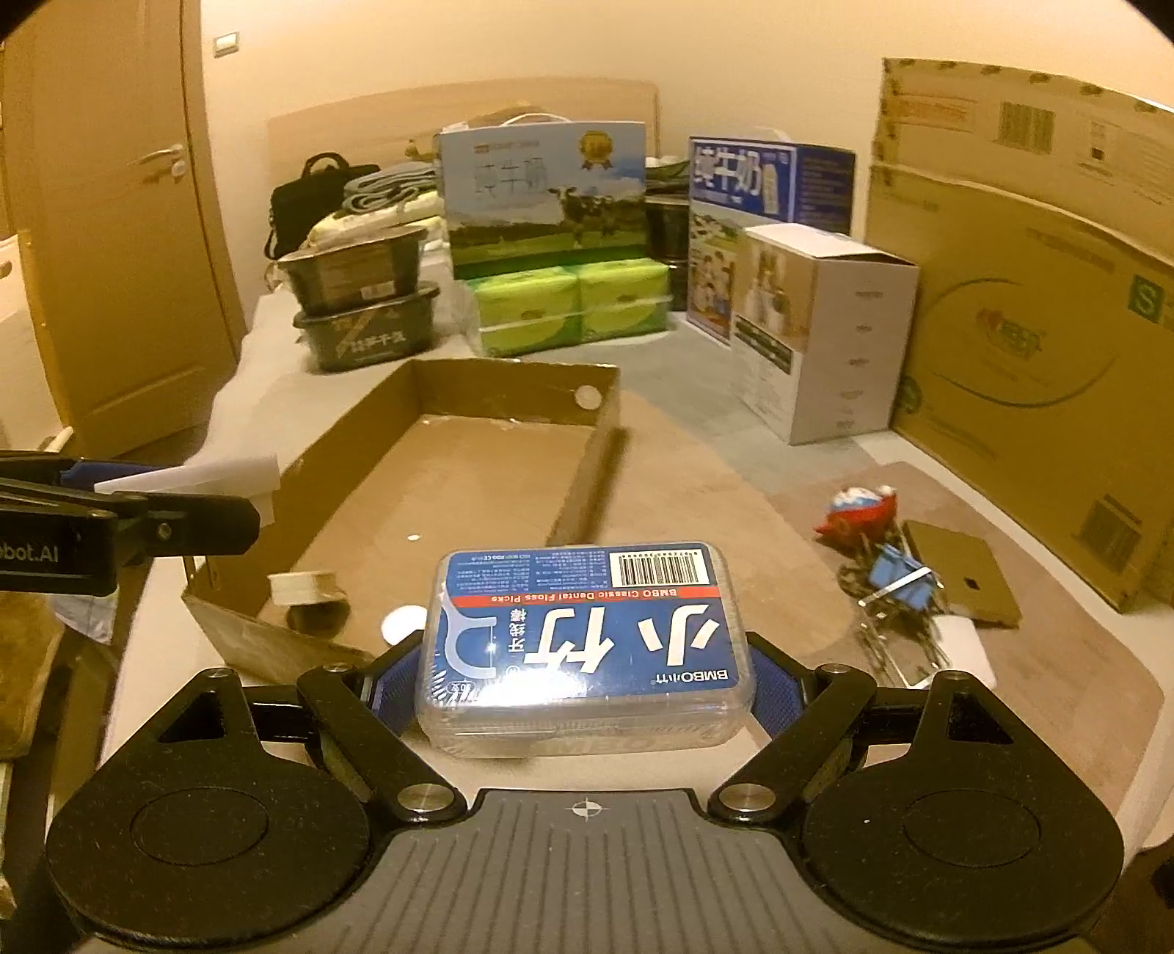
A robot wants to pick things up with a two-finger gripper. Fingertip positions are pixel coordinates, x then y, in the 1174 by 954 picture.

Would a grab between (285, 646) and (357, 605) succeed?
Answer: No

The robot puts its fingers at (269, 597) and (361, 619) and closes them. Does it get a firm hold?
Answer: Yes

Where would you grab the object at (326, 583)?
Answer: [[274, 625], [354, 591]]

